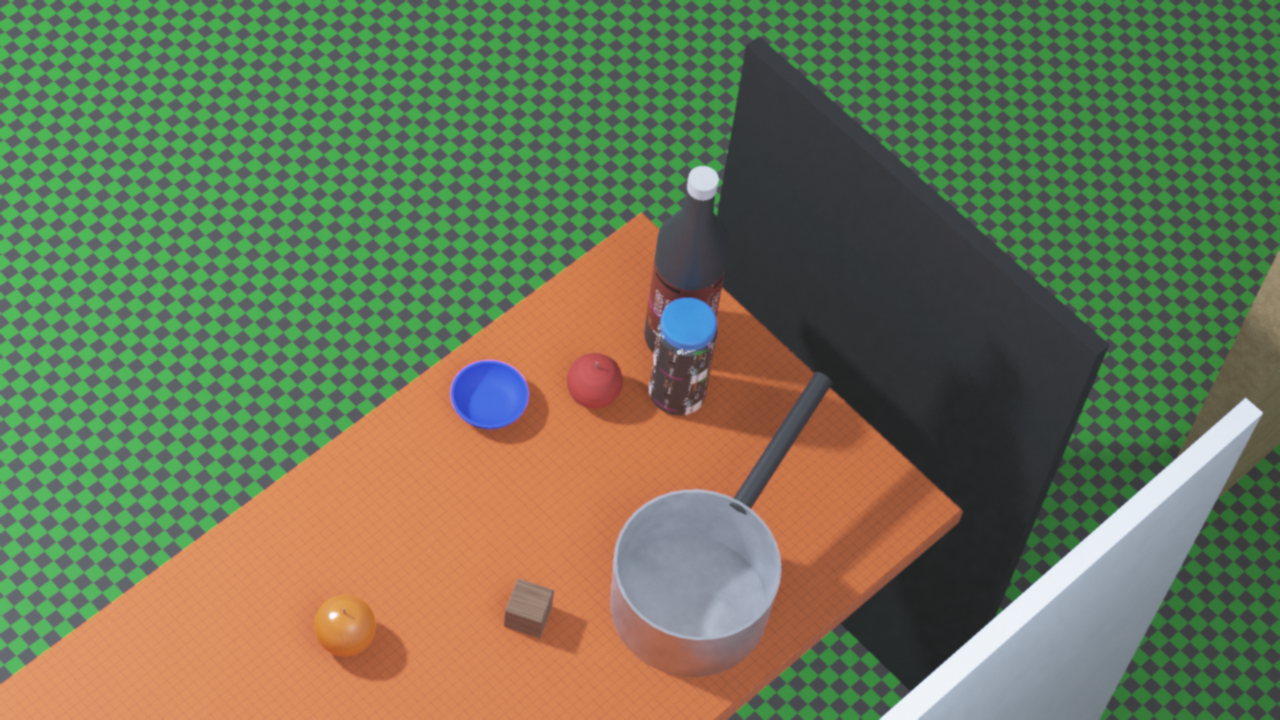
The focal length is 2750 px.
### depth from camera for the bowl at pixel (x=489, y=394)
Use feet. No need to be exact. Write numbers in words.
ten feet

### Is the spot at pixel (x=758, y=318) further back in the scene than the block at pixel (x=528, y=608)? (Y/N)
Y

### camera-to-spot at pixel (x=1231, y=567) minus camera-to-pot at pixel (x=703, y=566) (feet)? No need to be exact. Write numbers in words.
three feet

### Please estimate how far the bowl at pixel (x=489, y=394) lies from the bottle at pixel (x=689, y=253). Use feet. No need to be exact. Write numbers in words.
one foot

